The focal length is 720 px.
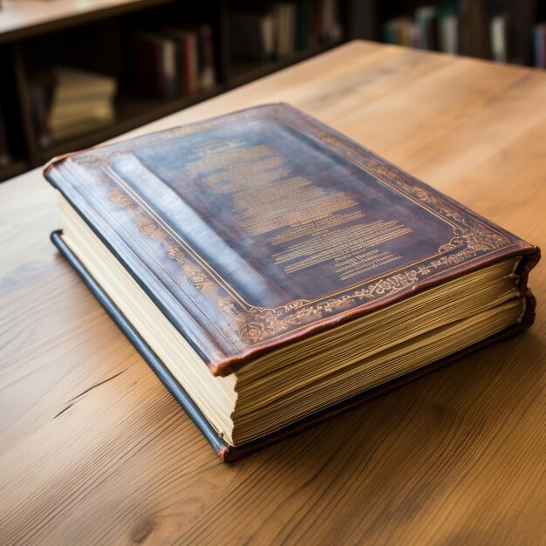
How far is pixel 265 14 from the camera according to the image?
113 inches

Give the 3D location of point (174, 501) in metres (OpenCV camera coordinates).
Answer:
(-0.07, 0.17, 0.55)

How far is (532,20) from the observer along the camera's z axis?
2713 millimetres

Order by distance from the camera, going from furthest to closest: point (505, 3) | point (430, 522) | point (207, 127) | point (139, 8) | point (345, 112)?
point (505, 3) → point (139, 8) → point (345, 112) → point (207, 127) → point (430, 522)

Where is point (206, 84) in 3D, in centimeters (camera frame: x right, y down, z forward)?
(-25, -72, 273)

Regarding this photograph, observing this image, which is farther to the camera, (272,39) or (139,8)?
(272,39)

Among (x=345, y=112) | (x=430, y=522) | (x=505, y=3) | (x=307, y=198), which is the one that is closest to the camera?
(x=430, y=522)

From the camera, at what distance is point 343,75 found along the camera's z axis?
1.35 metres

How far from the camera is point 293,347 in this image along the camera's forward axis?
21.8 inches

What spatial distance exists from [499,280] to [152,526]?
0.37 meters

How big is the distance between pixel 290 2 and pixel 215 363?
9.31 feet

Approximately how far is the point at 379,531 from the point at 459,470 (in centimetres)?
9

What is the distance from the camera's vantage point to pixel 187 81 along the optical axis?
2.66 meters

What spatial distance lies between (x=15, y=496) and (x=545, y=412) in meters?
0.44

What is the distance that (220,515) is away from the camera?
0.54 metres

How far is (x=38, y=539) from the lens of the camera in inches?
20.5

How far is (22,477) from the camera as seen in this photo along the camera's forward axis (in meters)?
0.57

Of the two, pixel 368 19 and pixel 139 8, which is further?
pixel 368 19

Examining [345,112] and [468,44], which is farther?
[468,44]

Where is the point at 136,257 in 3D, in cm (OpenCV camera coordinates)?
(-13, -1, 66)

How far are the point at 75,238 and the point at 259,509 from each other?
0.40 m

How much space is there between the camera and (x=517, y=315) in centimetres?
69

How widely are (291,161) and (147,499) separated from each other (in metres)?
0.44
